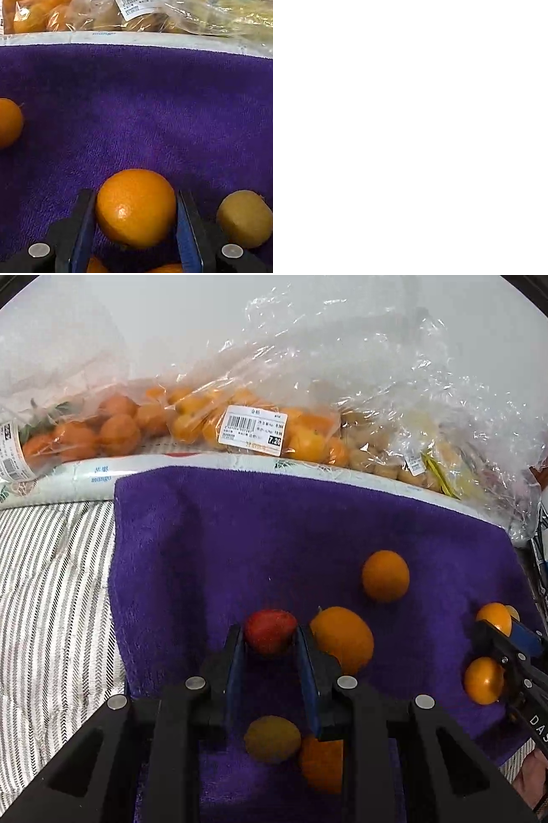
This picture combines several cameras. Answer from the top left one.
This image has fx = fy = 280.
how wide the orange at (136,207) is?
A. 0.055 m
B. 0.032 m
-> B. 0.032 m
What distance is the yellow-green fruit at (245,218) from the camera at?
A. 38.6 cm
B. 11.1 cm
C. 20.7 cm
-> B. 11.1 cm
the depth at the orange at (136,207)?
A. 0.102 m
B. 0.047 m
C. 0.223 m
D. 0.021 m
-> A. 0.102 m
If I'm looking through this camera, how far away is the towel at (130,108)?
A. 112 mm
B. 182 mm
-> B. 182 mm
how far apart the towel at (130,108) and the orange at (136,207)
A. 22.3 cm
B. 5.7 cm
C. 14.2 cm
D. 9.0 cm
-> D. 9.0 cm
